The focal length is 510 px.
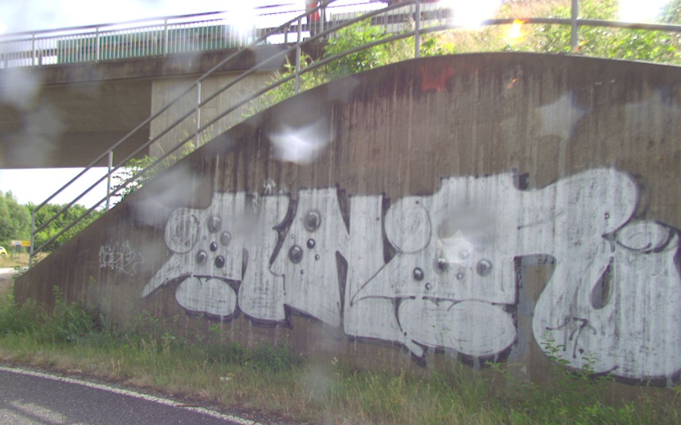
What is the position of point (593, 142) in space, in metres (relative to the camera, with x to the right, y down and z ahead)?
(2.38, -0.65, 5.17)

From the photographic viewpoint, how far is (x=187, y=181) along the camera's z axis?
7857 millimetres

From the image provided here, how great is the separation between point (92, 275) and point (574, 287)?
24.0 ft

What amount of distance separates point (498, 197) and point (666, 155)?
1448 millimetres

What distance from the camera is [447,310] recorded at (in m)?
5.76

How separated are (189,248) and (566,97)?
212 inches

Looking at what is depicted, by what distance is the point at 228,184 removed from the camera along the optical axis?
24.7 feet

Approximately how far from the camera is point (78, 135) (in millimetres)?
16128

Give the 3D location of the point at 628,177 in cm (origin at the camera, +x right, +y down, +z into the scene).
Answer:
(259, -30, 496)

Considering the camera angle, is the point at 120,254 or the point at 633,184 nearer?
the point at 633,184

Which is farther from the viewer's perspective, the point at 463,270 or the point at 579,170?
the point at 463,270

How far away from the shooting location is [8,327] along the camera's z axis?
25.5 feet

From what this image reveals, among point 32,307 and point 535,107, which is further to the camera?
point 32,307

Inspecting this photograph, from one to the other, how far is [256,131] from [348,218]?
78.1 inches

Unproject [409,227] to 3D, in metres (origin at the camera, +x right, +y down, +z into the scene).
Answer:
(0.80, 0.17, 6.10)

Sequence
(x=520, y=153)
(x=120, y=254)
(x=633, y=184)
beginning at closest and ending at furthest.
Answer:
1. (x=633, y=184)
2. (x=520, y=153)
3. (x=120, y=254)

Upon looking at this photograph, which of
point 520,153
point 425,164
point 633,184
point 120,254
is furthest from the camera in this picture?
point 120,254

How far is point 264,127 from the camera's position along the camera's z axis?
24.1 feet

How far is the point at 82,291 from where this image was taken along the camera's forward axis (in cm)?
842

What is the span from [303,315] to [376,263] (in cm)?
129

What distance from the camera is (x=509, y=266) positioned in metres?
5.47

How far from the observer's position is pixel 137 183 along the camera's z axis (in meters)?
9.33

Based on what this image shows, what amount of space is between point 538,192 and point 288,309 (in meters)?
3.39
